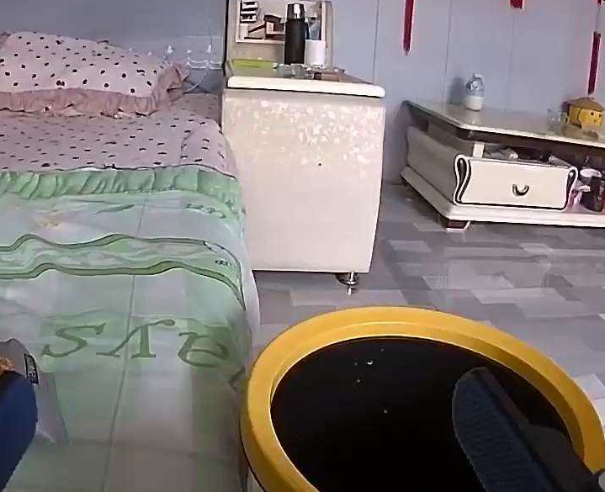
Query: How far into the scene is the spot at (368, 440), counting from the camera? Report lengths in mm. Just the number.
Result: 495
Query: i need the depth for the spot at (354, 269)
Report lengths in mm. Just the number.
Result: 1574
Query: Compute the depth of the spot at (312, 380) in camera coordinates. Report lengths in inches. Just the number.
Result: 16.8
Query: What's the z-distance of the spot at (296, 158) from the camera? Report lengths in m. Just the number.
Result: 1.414
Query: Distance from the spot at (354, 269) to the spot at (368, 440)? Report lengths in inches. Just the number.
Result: 42.9
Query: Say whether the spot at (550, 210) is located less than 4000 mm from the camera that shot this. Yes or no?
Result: Yes.
